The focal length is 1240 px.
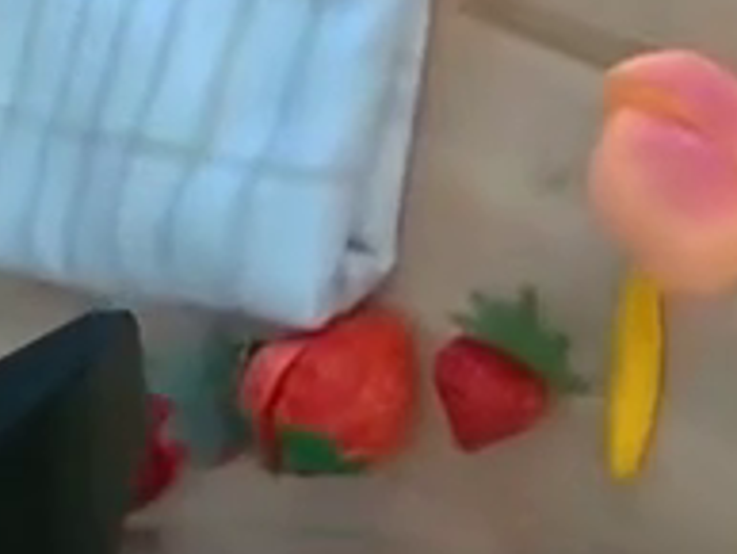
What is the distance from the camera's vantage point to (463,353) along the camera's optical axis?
0.34 metres

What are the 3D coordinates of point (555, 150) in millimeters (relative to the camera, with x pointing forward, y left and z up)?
(352, -54, 36)

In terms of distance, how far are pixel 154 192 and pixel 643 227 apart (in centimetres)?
14.6

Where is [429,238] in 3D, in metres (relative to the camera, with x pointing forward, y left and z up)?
(0.369, -0.019, 0.012)

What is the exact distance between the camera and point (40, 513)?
0.288 feet

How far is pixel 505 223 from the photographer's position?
0.36m

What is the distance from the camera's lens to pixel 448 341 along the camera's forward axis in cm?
36.6

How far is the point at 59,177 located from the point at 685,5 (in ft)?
0.64

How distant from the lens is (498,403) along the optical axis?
334mm

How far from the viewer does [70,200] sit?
1.275 ft

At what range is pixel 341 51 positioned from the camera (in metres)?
0.34

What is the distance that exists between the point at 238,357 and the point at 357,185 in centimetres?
6.2

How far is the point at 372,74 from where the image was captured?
341 millimetres

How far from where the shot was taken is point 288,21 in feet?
1.16

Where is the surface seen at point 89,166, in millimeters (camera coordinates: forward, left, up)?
(385, 84, 35)

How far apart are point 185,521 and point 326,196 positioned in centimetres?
12.2

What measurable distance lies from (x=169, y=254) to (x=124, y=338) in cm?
26.4
